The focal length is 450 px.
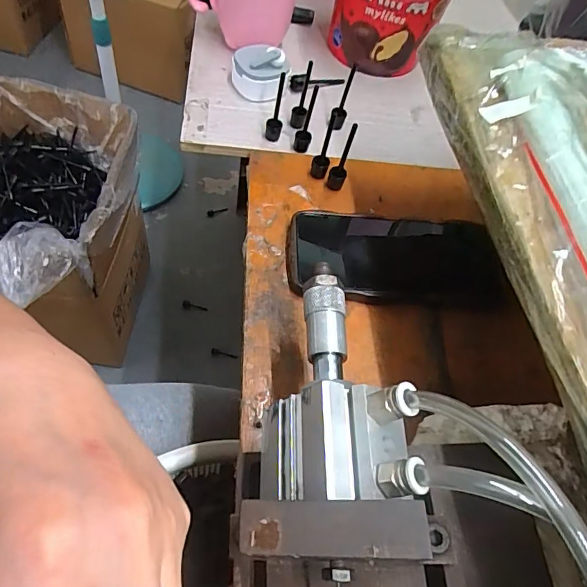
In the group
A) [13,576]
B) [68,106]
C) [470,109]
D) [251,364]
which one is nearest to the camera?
[13,576]

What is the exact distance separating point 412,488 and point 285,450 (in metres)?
0.064

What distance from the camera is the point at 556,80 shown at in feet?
0.875

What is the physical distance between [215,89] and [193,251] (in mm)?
787

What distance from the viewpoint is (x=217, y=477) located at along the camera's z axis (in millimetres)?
441

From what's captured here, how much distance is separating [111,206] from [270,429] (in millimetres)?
569

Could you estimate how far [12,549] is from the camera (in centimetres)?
9.7

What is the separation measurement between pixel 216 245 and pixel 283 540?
3.608ft

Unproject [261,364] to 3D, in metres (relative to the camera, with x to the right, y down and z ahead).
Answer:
(-0.024, 0.049, 0.308)

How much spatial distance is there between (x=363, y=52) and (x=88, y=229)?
17.43 inches

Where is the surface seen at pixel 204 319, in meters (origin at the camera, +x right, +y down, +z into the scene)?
(-0.227, 0.065, 1.110)

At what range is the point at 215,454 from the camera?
0.437m

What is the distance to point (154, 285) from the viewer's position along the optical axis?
1.151 metres

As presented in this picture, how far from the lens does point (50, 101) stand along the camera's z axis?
81.1cm

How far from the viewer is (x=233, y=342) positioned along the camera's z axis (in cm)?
108.0

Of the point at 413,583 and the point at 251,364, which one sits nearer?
the point at 413,583

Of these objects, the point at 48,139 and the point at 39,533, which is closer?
the point at 39,533

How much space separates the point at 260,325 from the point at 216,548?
0.207 meters

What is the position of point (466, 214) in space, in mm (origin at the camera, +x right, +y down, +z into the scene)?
(144, -67, 405)

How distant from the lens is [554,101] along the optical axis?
0.257 metres

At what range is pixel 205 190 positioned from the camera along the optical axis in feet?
4.372

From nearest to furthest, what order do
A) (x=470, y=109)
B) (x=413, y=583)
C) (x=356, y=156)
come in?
(x=413, y=583)
(x=470, y=109)
(x=356, y=156)

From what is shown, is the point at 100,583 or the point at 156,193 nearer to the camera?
the point at 100,583
